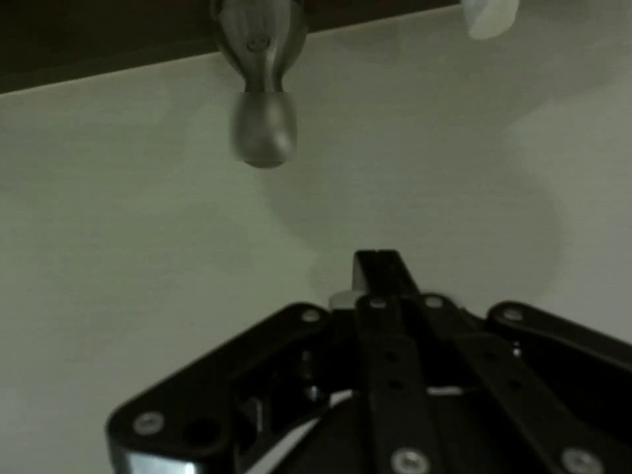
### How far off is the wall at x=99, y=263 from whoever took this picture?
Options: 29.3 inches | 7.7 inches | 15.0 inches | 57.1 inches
15.0 inches

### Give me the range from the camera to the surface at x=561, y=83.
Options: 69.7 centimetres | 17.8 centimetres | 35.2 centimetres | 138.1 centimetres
35.2 centimetres

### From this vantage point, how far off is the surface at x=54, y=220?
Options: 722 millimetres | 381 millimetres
381 millimetres

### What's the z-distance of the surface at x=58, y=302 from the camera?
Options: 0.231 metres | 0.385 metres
0.385 metres

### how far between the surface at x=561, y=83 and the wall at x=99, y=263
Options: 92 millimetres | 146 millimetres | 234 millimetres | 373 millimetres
373 millimetres

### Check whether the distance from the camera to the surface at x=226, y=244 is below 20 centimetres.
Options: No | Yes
No

